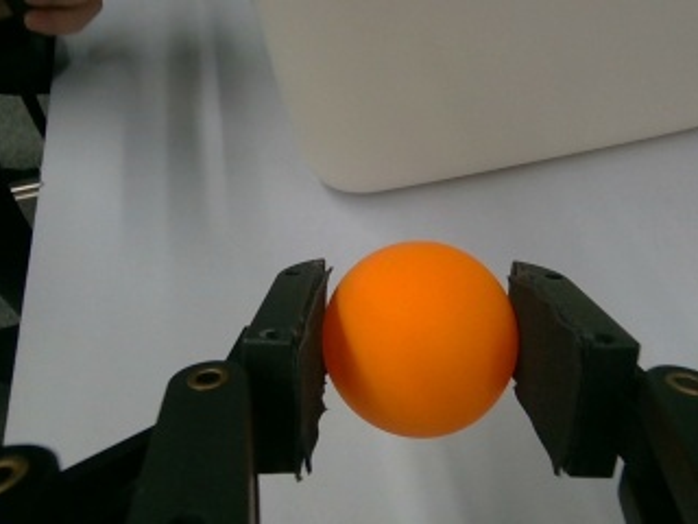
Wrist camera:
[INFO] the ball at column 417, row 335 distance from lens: 7.1 cm
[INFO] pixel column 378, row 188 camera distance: 23.0 cm
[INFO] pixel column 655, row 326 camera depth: 19.1 cm
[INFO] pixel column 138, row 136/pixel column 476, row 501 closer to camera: pixel column 476, row 501
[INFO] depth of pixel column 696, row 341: 18.6 cm
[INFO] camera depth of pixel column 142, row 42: 32.7 cm
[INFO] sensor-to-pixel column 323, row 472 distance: 17.6 cm
